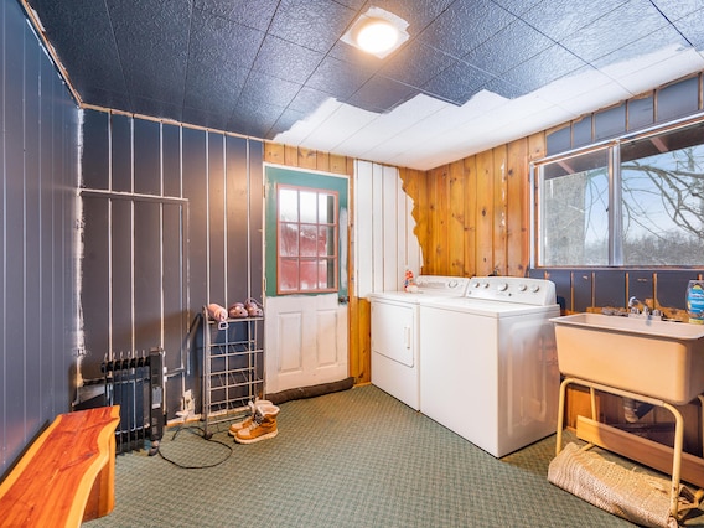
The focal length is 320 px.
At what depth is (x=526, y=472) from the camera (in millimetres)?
1901

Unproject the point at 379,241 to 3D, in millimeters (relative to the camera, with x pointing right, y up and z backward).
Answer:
(283, 239, -3321)

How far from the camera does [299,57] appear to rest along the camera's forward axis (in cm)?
161

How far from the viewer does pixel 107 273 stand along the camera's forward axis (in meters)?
2.12

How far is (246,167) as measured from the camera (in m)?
2.63

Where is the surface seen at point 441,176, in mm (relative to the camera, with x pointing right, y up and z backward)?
(951, 932, -3432)

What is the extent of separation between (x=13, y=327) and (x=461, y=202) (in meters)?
3.23

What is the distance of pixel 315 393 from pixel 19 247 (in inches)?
91.3

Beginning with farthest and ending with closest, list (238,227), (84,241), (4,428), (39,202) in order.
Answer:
1. (238,227)
2. (84,241)
3. (39,202)
4. (4,428)

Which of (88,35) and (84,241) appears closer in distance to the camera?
(88,35)

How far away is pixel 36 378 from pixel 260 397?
161cm

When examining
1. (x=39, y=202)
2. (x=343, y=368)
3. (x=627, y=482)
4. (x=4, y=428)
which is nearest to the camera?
(x=4, y=428)

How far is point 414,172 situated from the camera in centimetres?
355

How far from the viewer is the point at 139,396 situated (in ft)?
6.92

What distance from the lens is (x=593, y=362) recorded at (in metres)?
1.84

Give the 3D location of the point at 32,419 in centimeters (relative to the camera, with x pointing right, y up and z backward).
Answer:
(-136, -66, -130)

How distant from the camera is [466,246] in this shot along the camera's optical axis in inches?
124

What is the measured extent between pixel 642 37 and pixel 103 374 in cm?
355

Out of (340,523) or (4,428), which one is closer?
(4,428)

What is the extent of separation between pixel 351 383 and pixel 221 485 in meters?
1.57

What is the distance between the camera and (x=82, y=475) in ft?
3.67

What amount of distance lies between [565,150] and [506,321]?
140 centimetres
